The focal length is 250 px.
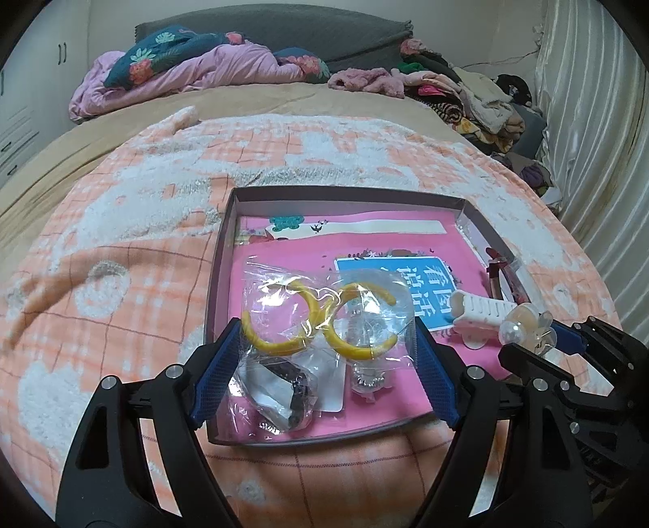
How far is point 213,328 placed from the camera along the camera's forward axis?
5.64 inches

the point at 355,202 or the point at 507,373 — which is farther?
the point at 355,202

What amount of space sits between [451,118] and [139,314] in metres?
1.654

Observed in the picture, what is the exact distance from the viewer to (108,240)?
0.678 ft

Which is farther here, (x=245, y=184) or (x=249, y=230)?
(x=245, y=184)

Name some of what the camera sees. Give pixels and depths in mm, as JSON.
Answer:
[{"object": "shallow box", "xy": [221, 260], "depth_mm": 186}, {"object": "dark packet", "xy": [279, 394], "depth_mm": 109}, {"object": "orange checked blanket", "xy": [121, 227], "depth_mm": 224}]

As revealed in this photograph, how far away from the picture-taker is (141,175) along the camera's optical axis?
1.005 feet

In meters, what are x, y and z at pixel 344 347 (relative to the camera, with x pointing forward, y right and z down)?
(0.098, 0.009, 0.037)

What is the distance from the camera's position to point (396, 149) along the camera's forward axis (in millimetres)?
495

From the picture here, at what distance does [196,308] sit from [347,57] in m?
1.904

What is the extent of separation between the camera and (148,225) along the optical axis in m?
0.231

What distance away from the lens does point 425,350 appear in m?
0.089

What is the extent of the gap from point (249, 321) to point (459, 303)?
15.7cm

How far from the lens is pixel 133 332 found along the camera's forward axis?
151 mm

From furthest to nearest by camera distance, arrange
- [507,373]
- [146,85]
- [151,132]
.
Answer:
1. [146,85]
2. [151,132]
3. [507,373]

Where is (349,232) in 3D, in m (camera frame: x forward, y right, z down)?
(0.264, 0.027, -0.027)

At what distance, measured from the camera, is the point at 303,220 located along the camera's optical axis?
0.886 ft

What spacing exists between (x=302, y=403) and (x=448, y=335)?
14.3cm
